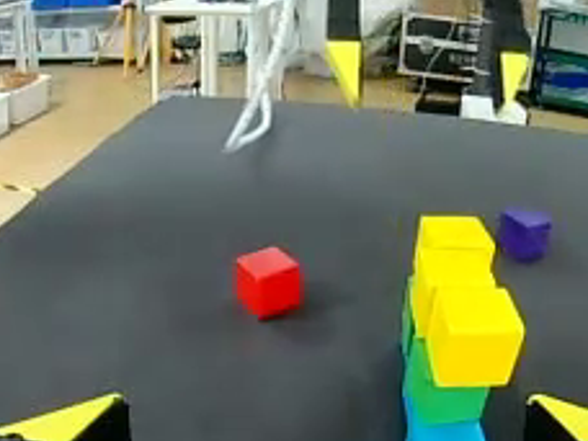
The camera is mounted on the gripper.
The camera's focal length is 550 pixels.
Query: Numbering them 1 and 2 from the left in this photo, which gets number 1, the red cube located at (x=264, y=277) or the small purple cube located at (x=522, y=233)?
Result: The red cube
Query: In the camera image, the red cube located at (x=264, y=277) is present on which side of the yellow cube located at (x=475, y=328): left or right?
Result: Left
Query: When adding a border on one side to centre the small purple cube located at (x=522, y=233), which side is left without a border, right or left?
Result: Left
Query: Which wording, closer to or farther from, turns 'the small purple cube located at (x=522, y=233) is ___ the lens than the yellow cube located at (x=475, y=328)' into a correct statement?
Result: Farther from
